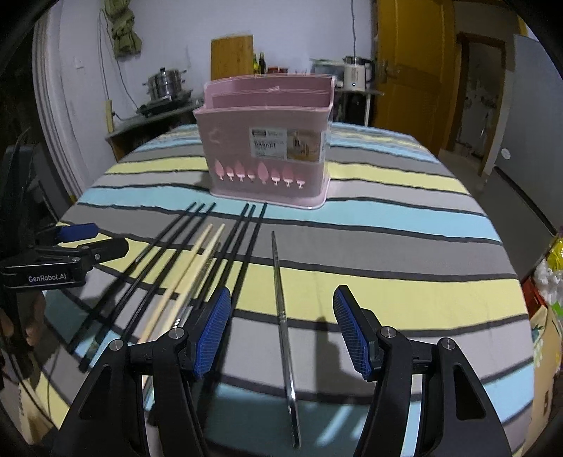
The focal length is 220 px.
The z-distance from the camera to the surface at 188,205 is 250 millimetres.
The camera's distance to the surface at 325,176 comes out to 251 millimetres.
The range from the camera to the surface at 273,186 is 234 millimetres.
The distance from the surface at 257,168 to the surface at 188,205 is 98 millimetres.
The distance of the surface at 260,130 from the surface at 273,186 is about 65 millimetres.
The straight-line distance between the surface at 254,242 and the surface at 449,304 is 189 millimetres.
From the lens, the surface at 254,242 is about 202 millimetres away.
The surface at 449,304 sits 137 millimetres from the camera.
